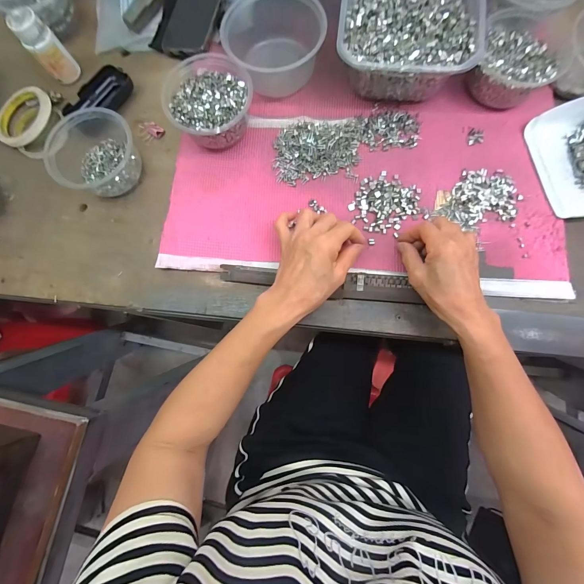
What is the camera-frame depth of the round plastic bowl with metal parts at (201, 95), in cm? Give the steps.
Edge pixels: (207, 52), (207, 149)
Real size across the view: about 13.3 cm
Apparent size = 149 - 52 = 97 px
Focal length: about 290 px
Distance = focal length * real size / apparent size = 290 * 13.3 / 97 = 39.8 cm
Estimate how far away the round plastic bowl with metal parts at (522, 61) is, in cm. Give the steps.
Edge pixels: (473, 98), (575, 0)
Real size across the view: about 19.0 cm
Apparent size = sqrt((575 - 473)^2 + (98 - 0)^2) = 141 px
Distance = focal length * real size / apparent size = 290 * 19.0 / 141 = 39.1 cm
